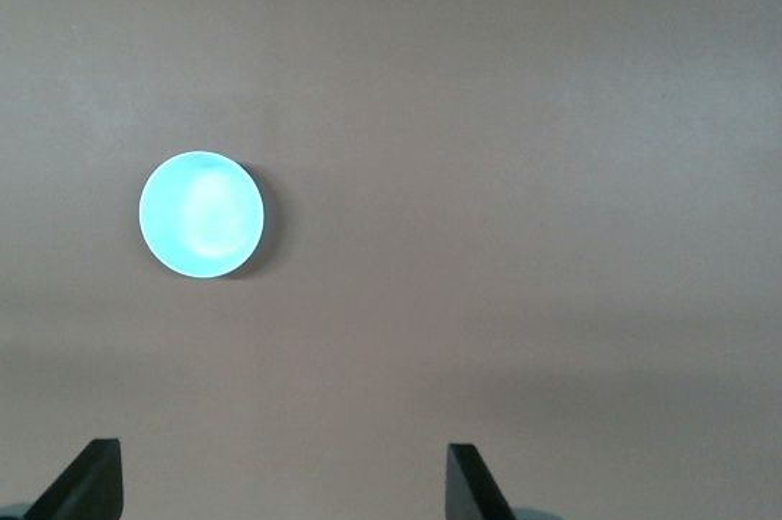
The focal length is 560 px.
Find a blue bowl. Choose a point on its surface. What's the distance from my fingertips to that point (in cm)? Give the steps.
Where the fingertips would meet: at (289, 456), depth ≈ 16.4 cm
Blue bowl: at (201, 209), depth ≈ 56.6 cm
Ahead = object depth - fingertip depth = 56.6 - 16.4 = 40.2 cm
Right of the fingertips ≈ -11.5 cm
Down from the fingertips ≈ -10.5 cm
Total distance = sqrt(ahead^2 + right^2 + down^2) = sqrt(40.2^2 + (-11.5)^2 + (-10.5)^2) = 43.1 cm
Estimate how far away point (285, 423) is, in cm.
58.9
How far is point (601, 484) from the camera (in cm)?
56.9
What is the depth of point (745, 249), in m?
0.536
